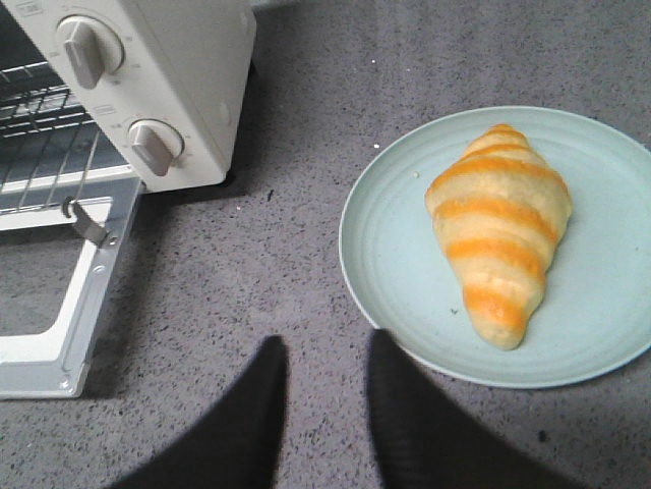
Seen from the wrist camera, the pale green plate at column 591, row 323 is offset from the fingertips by 14.6cm right.
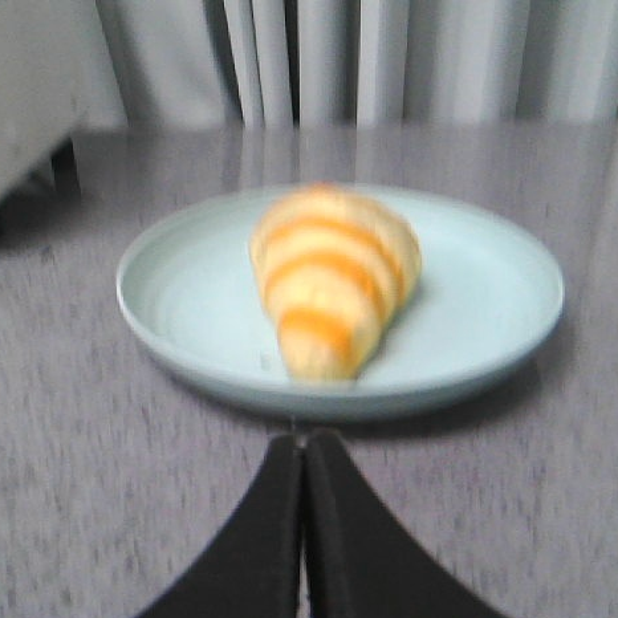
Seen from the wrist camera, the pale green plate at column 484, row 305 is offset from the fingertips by 8.8cm right.
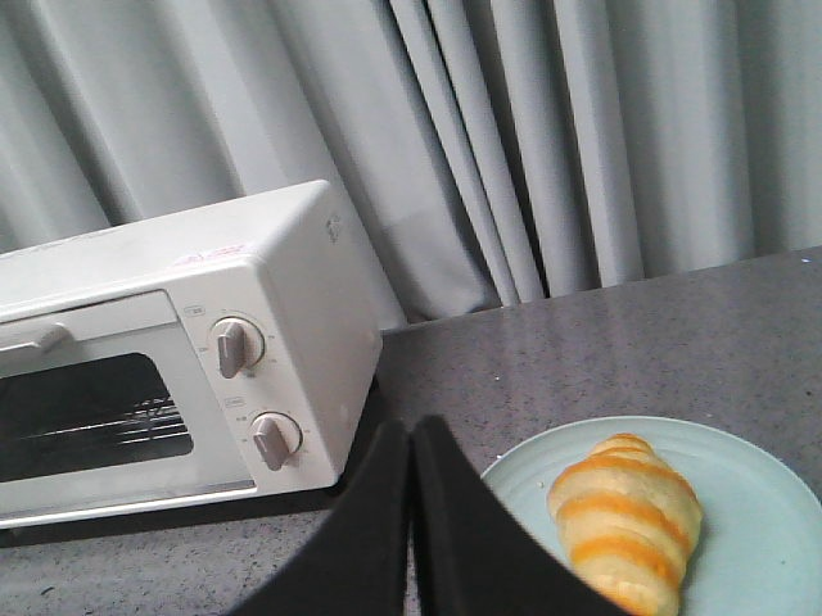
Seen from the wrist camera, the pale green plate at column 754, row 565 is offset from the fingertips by 18.3cm right.
